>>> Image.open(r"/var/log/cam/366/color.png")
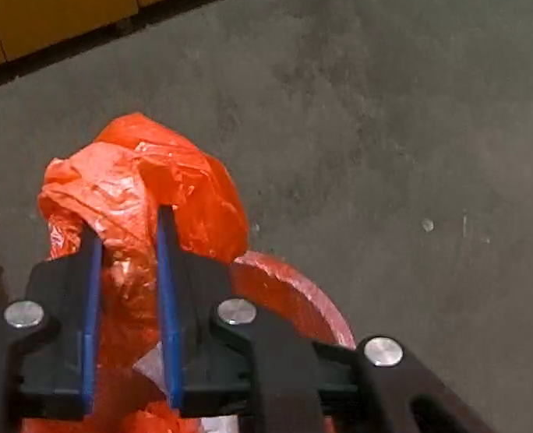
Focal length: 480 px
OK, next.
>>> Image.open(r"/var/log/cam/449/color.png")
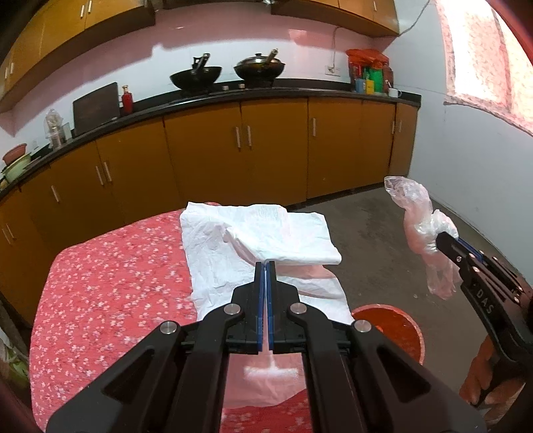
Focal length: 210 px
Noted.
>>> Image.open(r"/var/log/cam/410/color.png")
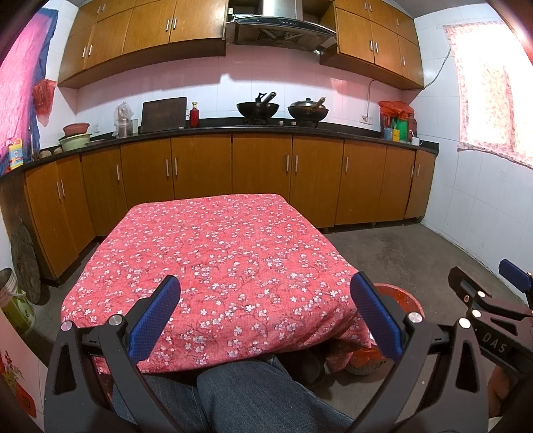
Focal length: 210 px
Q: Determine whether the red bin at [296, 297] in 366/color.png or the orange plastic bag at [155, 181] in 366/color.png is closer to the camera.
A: the orange plastic bag
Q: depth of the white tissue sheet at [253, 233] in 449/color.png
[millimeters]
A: around 141 mm
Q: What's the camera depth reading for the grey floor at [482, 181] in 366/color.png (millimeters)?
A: around 839 mm
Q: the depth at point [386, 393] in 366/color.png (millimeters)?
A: around 73 mm
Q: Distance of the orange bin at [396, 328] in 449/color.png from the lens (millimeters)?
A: around 438 mm
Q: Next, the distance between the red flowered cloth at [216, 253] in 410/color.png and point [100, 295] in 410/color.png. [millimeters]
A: around 243 mm
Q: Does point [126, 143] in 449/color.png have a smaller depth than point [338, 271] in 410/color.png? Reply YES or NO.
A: NO
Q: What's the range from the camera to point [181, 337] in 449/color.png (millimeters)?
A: around 62 mm
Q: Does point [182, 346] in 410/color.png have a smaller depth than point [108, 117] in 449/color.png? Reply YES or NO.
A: YES
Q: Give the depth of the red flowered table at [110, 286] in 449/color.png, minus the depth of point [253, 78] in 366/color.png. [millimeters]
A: -752 mm
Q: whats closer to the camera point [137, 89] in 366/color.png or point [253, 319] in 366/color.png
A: point [253, 319] in 366/color.png
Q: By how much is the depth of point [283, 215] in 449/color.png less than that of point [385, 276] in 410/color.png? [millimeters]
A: 879 mm
